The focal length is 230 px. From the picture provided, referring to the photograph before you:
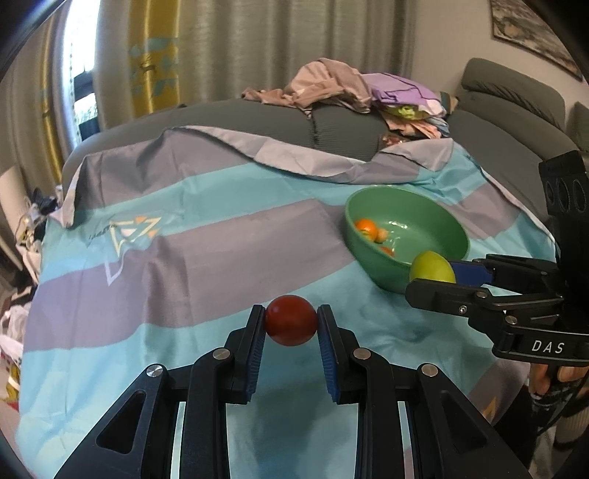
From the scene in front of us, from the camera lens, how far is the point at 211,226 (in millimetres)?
352

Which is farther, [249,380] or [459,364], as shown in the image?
[459,364]

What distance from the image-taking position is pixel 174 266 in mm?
302

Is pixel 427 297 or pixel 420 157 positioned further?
pixel 420 157

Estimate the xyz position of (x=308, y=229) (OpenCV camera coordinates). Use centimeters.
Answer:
(2.3, -3.7, 35.9)

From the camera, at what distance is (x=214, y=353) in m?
0.076

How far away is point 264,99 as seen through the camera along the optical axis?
533 mm

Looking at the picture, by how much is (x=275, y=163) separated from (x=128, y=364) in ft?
1.677

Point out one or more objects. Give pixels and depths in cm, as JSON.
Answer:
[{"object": "round red fruit", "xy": [292, 320], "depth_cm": 10.6}, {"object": "striped sheet", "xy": [184, 258], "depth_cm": 32.0}]

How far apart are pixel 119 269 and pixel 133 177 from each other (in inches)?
10.85

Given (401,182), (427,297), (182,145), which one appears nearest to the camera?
(427,297)

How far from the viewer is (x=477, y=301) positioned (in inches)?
3.43

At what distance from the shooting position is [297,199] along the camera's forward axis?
0.454 metres

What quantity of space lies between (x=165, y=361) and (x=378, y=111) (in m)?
0.866

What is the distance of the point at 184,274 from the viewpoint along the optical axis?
0.303 meters

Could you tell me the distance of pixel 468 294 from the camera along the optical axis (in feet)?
0.314

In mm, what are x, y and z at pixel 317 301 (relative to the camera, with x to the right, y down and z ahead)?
(30, 60, 275)

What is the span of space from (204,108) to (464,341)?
0.743 m
